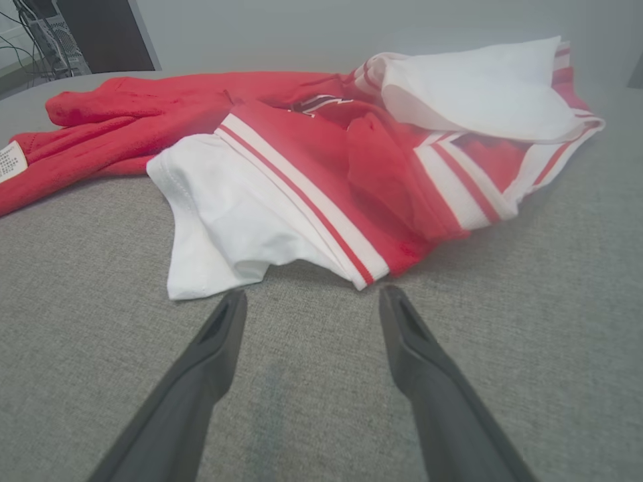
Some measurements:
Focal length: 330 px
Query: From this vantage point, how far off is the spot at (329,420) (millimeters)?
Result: Close to 114 mm.
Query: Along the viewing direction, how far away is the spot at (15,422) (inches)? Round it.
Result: Approximately 5 in.
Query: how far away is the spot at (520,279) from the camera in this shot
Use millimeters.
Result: About 144 mm.
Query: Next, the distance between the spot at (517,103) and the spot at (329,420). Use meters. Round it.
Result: Roughly 0.21 m in a straight line.
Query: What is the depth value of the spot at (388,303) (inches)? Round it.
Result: Depth: 4 in.
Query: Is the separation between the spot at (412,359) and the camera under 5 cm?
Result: nope
